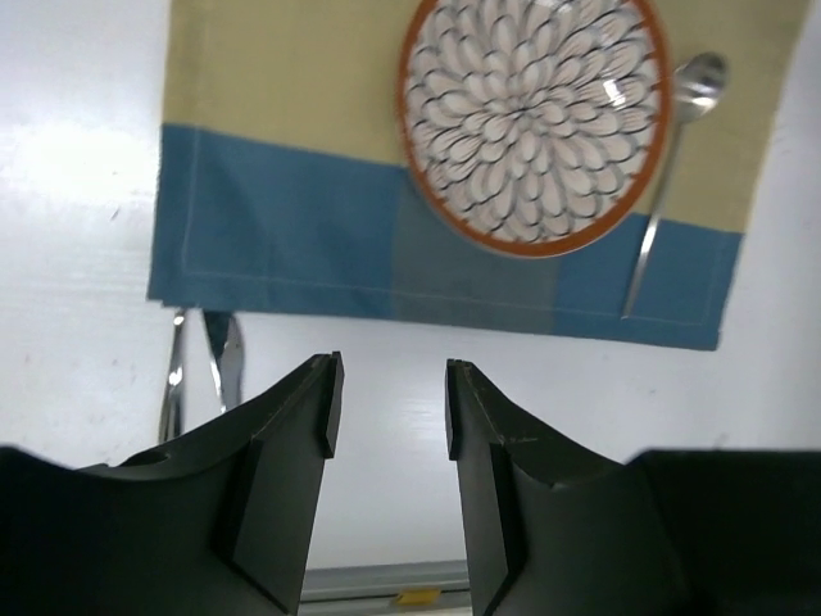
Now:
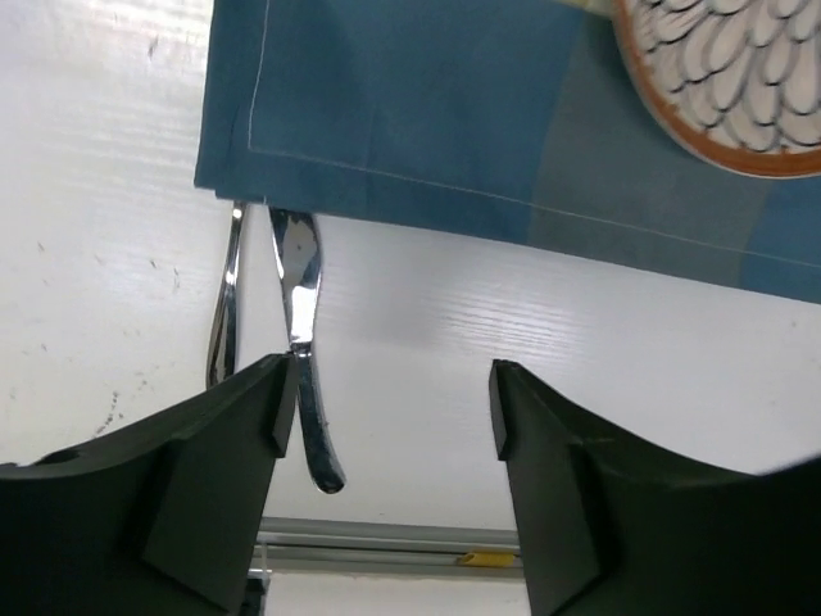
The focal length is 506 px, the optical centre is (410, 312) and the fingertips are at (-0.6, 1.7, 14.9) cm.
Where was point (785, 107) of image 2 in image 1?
[544, 213]
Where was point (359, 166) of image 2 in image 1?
[262, 277]
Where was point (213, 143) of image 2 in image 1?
[159, 271]
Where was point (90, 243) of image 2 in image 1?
[66, 351]
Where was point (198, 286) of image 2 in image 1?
[150, 376]
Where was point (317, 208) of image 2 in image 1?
[236, 308]
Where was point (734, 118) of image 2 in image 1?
[511, 223]
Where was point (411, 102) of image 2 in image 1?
[293, 232]
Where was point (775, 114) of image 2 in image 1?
[538, 218]
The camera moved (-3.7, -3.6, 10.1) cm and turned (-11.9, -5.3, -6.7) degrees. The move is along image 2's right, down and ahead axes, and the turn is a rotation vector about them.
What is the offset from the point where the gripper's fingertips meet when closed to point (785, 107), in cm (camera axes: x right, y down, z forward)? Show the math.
In image 1: (544, 213)
Lens distortion: small
With the camera's turn undone = (544, 213) rotated by (11.9, 5.3, 6.7) degrees = (624, 114)
Shift in x = 624 - 785 = -161 px
Pixels from centre = 624 - 410 = 214 px
Depth = (focal length × move right - pixels from centre × move ahead) / shift = (506 × (-3.7) - 214 × 10.1) / (-161) = (-1872.2 - 2161.4) / (-161) = -4033.6 / (-161) = 25.1 cm
Right of the camera ≈ 18.9 cm
Down from the camera ≈ -10.3 cm
Offset = (right, down, depth) - fingertips = (18.9, -10.3, 25.1) - (-0.6, 1.7, 14.9) = (19.5, -12.0, 10.2) cm
Between the fingers? no
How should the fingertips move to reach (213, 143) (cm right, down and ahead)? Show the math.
In image 1: (159, 271)
Lens distortion: small
With the camera's turn undone = (159, 271) rotated by (11.9, 5.3, 6.7) degrees = (218, 139)
Shift in x = 218 - 213 = 5 px, too small to triangulate
Depth by eye ≈ 22.1 cm
Right of the camera ≈ -8.7 cm
Down from the camera ≈ -7.5 cm
Offset = (right, down, depth) - fingertips = (-8.7, -7.5, 22.1) - (-0.6, 1.7, 14.9) = (-8.1, -9.2, 7.2) cm
Between the fingers? no
